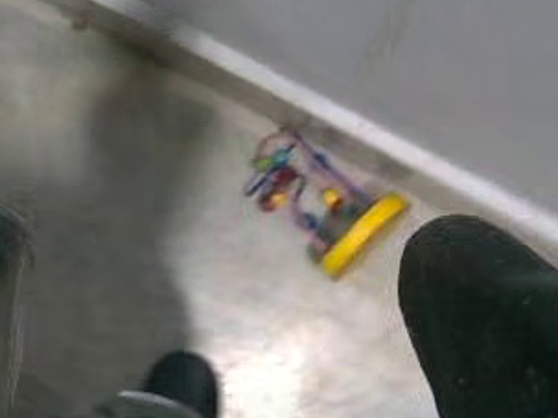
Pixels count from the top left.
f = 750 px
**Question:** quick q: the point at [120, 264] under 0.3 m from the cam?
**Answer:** Nope.

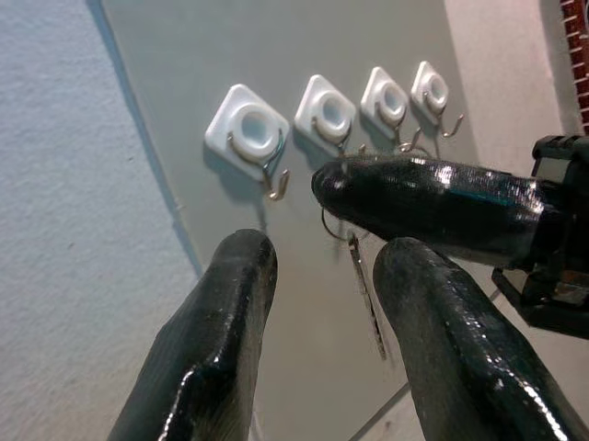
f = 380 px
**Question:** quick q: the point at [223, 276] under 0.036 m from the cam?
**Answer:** Nope.

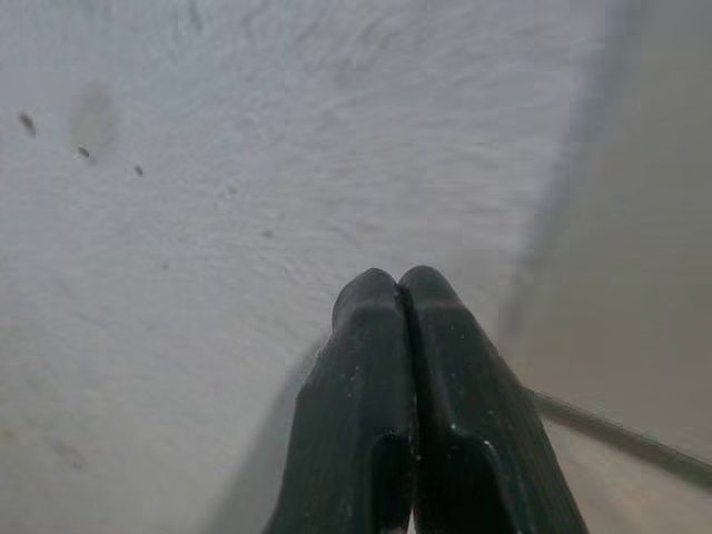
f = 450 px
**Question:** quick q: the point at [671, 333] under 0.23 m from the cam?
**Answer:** Yep.

